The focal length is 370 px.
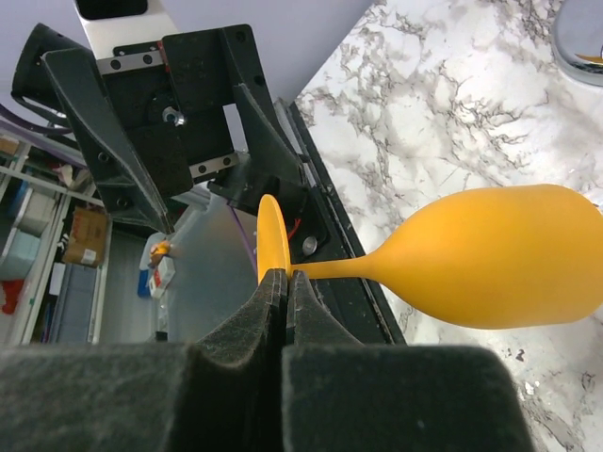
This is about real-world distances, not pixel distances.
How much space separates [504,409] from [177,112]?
0.265 metres

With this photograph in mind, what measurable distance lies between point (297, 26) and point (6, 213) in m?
2.287

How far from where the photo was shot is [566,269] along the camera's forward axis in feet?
0.565

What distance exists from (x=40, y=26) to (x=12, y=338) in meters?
2.147

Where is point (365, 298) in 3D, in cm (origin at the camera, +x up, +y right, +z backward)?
(-8.5, 7.4, -44.9)

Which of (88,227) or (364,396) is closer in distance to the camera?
(364,396)

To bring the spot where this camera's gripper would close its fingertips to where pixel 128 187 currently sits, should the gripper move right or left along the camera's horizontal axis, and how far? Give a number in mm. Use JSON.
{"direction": "left", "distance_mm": 101}

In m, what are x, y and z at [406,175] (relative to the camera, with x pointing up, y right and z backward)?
(0.066, 0.127, -0.461)

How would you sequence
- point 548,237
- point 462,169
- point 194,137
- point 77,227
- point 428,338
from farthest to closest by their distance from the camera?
point 77,227, point 462,169, point 428,338, point 194,137, point 548,237

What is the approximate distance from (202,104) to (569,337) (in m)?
0.329

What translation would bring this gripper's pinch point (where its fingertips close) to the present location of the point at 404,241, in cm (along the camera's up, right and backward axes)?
(1.3, 5.5, -3.3)

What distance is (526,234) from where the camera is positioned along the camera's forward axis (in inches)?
6.76

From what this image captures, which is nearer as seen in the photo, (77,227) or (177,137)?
(177,137)

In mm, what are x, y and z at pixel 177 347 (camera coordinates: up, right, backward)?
(-11, -12, -34)

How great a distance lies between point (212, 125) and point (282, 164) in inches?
3.11

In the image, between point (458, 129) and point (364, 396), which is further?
point (458, 129)

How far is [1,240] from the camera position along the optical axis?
6.722ft

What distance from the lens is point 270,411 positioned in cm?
6.3

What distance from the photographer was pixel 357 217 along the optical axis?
0.501 metres

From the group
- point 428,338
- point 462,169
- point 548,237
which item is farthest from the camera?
point 462,169

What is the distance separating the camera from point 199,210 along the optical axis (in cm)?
90.1

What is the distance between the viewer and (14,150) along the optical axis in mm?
2233

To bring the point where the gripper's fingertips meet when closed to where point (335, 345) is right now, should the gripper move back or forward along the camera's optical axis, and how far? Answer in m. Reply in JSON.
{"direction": "back", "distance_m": 0.075}

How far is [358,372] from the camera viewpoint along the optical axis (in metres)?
0.031

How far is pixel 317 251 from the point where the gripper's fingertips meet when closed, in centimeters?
39.1

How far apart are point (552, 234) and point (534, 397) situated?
0.618 feet

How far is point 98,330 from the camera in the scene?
200.9 centimetres
